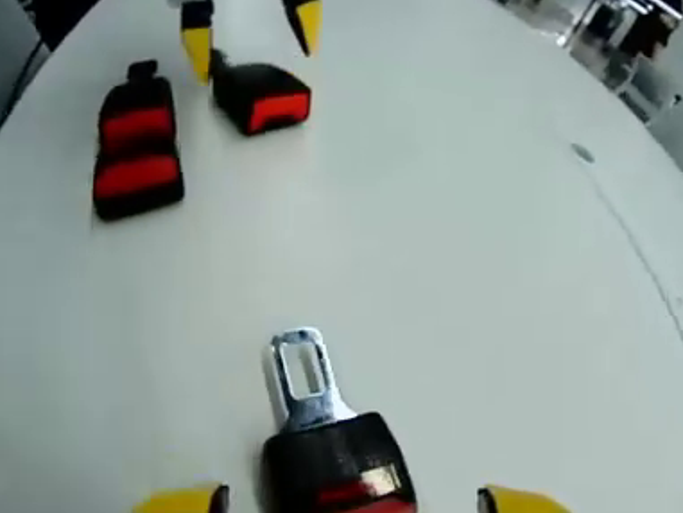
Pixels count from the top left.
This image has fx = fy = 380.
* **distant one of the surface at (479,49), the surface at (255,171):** The surface at (479,49)
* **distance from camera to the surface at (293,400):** 14.4 cm
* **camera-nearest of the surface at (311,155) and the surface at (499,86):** The surface at (311,155)
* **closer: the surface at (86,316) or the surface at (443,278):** The surface at (86,316)
